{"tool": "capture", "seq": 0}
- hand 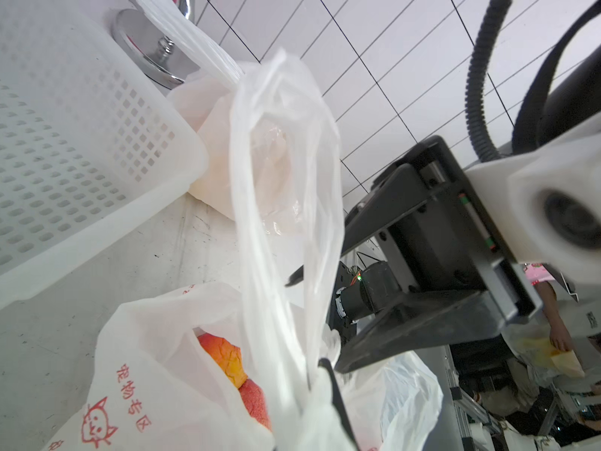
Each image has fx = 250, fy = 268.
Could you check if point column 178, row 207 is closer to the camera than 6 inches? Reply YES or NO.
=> NO
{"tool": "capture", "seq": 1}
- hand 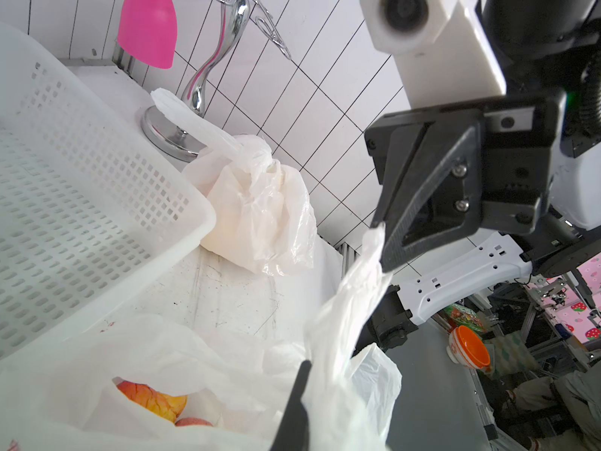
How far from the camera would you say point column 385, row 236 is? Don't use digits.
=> five inches
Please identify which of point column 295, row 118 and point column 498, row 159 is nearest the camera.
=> point column 498, row 159
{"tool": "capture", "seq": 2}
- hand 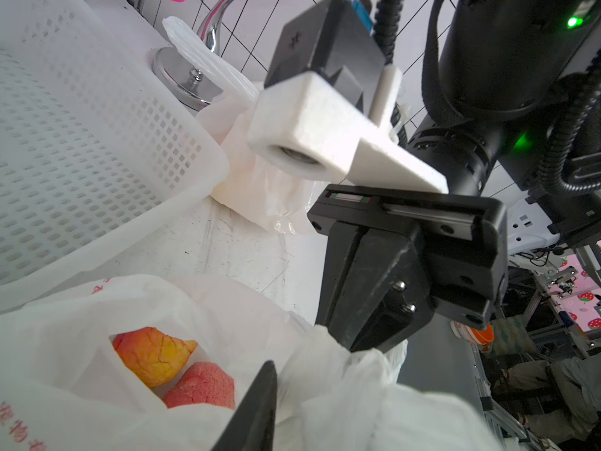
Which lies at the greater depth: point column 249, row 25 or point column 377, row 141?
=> point column 249, row 25
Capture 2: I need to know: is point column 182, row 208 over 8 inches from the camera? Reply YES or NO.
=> YES
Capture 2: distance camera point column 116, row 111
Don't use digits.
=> thirteen inches
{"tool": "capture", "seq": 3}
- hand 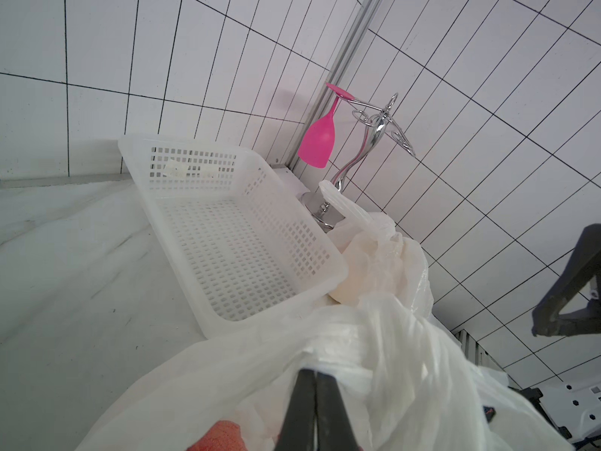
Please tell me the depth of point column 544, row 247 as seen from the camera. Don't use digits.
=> twenty-one inches
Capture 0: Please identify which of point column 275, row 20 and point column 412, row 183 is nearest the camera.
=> point column 412, row 183
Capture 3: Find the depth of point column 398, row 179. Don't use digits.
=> twenty-eight inches
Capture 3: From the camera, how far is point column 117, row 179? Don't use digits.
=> eighteen inches
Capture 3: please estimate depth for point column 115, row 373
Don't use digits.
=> eleven inches
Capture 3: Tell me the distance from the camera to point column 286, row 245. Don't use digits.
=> twenty inches
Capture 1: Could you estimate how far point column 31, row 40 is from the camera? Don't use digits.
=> thirteen inches
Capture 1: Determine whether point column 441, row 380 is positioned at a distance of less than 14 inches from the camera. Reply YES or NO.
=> NO
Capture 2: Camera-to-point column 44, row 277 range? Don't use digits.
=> six inches
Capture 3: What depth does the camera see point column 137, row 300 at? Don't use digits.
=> thirteen inches
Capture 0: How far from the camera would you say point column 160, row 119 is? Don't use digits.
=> eleven inches
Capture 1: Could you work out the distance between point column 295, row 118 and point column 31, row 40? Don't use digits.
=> seventeen inches
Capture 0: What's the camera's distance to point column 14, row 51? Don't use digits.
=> eleven inches
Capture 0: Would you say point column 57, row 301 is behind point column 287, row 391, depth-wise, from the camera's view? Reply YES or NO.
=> YES
